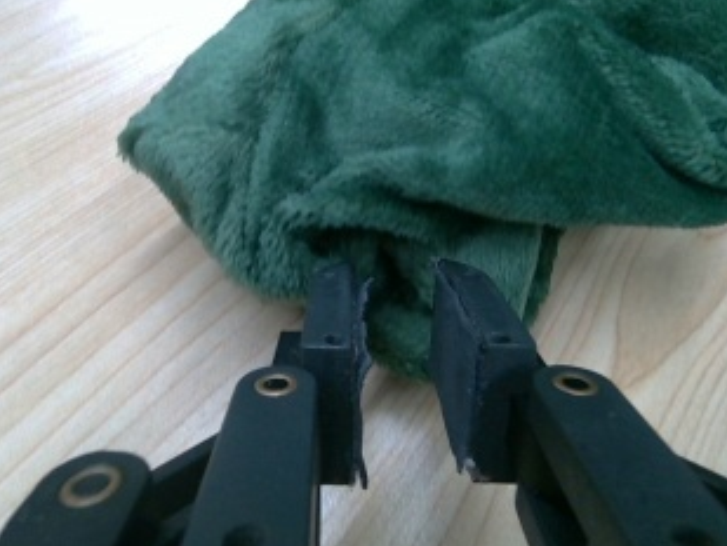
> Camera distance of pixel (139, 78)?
About 0.194 m
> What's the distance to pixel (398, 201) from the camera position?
About 0.107 m
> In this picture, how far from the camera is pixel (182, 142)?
About 0.110 m
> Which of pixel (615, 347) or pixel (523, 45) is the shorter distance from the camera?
Pixel (523, 45)
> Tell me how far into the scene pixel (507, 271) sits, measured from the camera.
About 0.102 m
